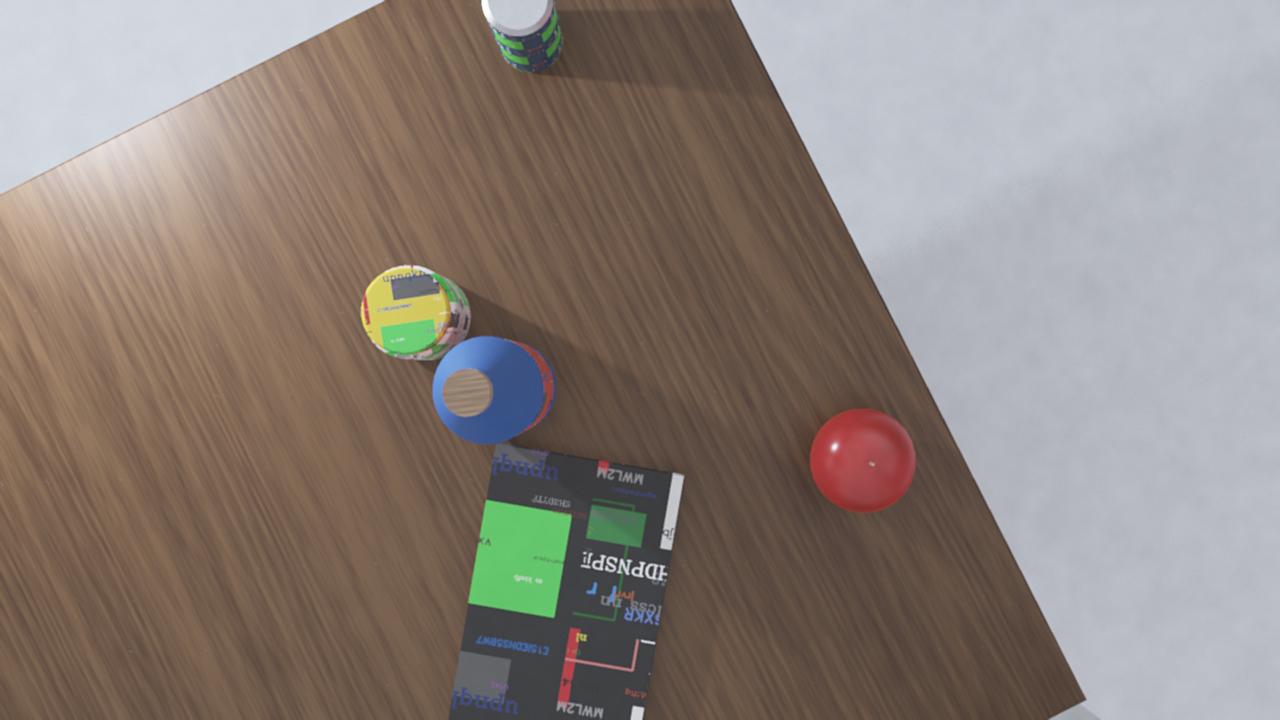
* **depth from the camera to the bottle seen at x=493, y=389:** 887 mm.
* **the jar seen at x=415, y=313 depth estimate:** 1045 mm.
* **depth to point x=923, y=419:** 1163 mm.
